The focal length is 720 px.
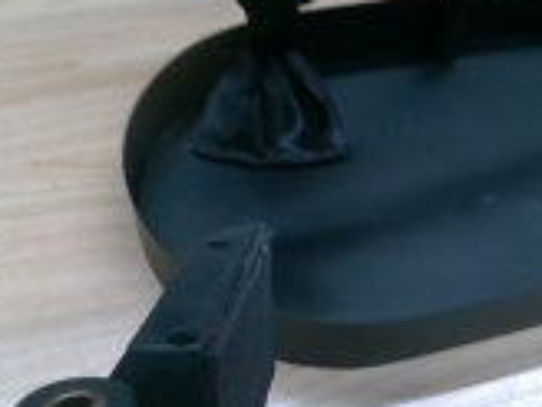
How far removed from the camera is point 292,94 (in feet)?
0.726

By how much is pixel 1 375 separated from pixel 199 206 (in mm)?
88

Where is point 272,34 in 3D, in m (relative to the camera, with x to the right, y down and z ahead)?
(0.001, -0.051, 0.224)

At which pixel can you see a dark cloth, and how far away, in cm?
(269, 117), 22.0 cm

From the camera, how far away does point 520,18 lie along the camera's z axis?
0.332 metres

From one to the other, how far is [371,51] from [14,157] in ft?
0.513

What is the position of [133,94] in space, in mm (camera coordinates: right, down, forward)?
(-57, -46, 317)

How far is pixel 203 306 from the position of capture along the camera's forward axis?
0.081 m

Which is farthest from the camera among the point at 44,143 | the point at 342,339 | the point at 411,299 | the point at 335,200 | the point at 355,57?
the point at 355,57

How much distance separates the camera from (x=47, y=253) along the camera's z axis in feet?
0.863

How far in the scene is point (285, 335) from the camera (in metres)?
0.219

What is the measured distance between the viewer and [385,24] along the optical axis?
316 mm

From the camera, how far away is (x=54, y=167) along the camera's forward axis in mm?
290

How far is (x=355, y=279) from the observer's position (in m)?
0.252

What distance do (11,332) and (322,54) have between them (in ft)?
0.558

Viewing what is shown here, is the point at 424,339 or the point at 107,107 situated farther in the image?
the point at 107,107

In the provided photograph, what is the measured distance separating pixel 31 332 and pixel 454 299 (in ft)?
0.468

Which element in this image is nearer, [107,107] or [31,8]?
[107,107]
